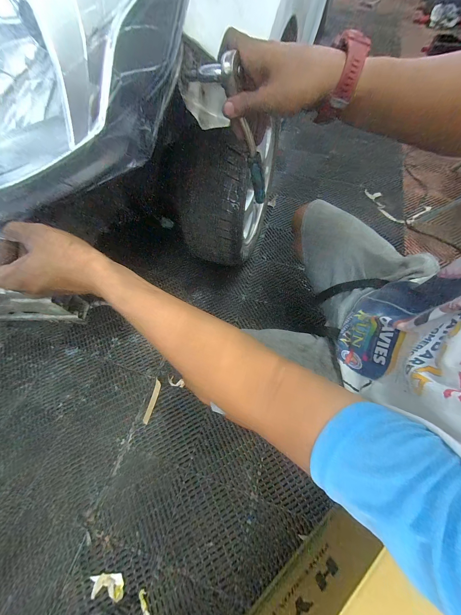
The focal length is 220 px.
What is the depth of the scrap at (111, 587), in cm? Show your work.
Edge pixels: (91, 592), (124, 592)
True size parallel to the image plane ≈ 8.1 cm
Apparent size = 124 - 91 = 33 px
Depth = focal length × true size / apparent size = 220 × 8.1 / 33 = 54.0 cm
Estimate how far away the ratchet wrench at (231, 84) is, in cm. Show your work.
Edge pixels: (196, 68), (263, 203)
True size parallel to the image plane ≈ 23.4 cm
Apparent size = √((263 - 196)² + (203 - 68)²) = 151 px
Depth = focal length × true size / apparent size = 220 × 23.4 / 151 = 34.1 cm
